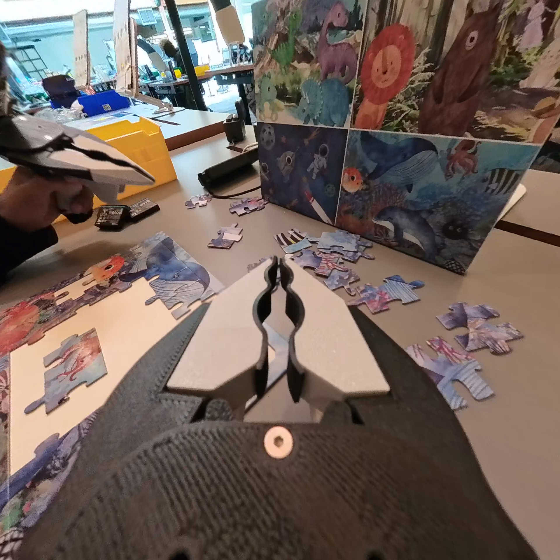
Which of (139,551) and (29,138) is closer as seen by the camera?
(139,551)

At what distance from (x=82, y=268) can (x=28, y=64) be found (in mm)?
6742

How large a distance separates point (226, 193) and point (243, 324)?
1.321 feet

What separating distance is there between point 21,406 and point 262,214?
0.326 m

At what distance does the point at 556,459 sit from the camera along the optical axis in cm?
12.9

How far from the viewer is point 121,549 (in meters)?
0.037

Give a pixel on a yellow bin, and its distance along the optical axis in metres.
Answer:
(136, 145), 0.447 metres

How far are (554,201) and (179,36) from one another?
5.628 ft

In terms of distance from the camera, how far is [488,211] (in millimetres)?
192

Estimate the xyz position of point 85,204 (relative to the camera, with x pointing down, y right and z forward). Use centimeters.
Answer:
(-10.7, -27.5, 33.2)

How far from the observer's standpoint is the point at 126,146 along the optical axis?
0.438m

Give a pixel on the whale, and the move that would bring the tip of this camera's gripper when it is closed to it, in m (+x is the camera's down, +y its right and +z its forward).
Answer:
(178, 275), offset (0.009, -0.124, 0.135)

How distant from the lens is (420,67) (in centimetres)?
18.5

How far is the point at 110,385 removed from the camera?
0.197m

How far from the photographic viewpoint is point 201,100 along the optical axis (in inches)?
55.83

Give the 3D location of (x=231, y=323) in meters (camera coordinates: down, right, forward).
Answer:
(0.016, -0.018, 0.085)

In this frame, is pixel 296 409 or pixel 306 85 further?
pixel 306 85

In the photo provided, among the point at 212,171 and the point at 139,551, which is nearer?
the point at 139,551

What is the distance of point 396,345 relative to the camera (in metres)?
0.077

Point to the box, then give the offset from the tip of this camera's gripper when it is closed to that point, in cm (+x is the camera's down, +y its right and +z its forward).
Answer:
(424,151), offset (-9.8, 12.7, 5.4)
